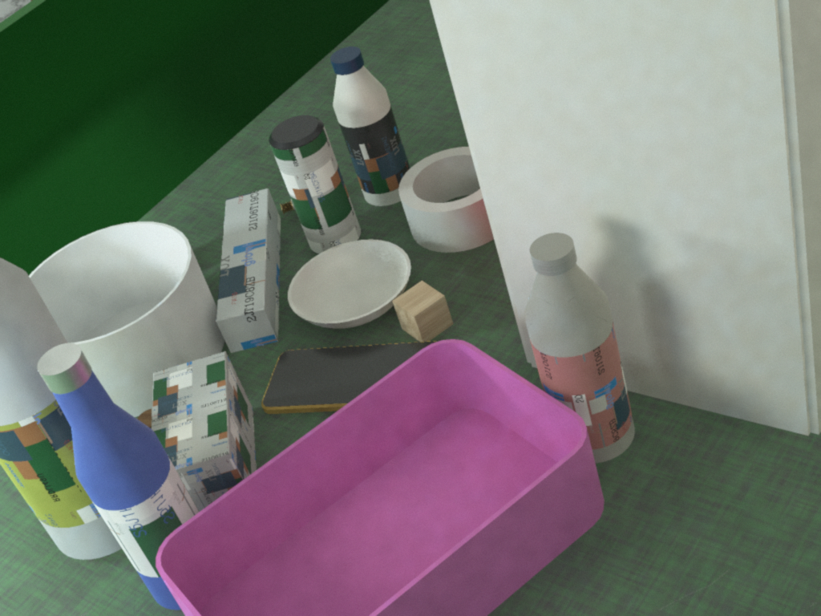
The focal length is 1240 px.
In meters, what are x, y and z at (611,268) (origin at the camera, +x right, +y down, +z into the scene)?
(0.144, -0.028, 0.888)

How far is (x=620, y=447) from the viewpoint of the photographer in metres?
0.92

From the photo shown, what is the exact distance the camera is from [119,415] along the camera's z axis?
83.1 cm

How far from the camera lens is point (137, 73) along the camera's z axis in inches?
58.51

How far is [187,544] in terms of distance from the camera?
88.3 cm

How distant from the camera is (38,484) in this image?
3.039 ft

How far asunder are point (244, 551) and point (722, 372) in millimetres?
375

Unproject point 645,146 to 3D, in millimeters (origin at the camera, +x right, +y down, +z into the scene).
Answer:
(151, -104, 794)

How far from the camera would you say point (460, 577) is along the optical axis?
0.81m

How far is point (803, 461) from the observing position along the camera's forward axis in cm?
87.5

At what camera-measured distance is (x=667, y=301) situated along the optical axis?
87.9 centimetres

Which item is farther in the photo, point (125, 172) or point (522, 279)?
point (125, 172)

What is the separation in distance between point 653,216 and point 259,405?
40.5cm

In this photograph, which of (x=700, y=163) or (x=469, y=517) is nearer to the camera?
(x=700, y=163)

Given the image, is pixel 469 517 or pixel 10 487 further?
pixel 10 487

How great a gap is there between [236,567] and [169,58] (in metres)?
0.80

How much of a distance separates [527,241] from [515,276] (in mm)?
43
